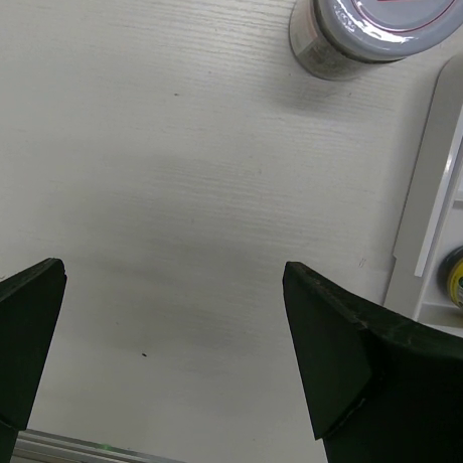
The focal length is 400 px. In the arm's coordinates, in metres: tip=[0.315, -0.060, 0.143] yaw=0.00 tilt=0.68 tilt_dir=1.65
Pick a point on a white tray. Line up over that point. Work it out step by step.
White tray: at (460, 210)
Spot straight below the gripper: (192, 210)
Gap right in the picture ≈ 0.174 m
Gap up in the picture ≈ 0.004 m
Picture right, in the arm's axes = (cos(yaw), sin(yaw)) = (cos(0.00), sin(0.00)) = (1.000, 0.000)
Picture up, in the arm's axes = (-sin(yaw), cos(yaw)) = (0.000, 1.000)
Move = gap right × picture right + gap up × picture up = 0.174 × (1.000, 0.000) + 0.004 × (0.000, 1.000) = (0.174, 0.004) m
Target = tip + move = (0.315, -0.060) + (0.174, 0.004) = (0.489, -0.056) m
Length of the move = √(0.174² + 0.004²) = 0.174 m
Lined up before moving (within 0.02 m)? 0.174 ≥ 0.02, so no
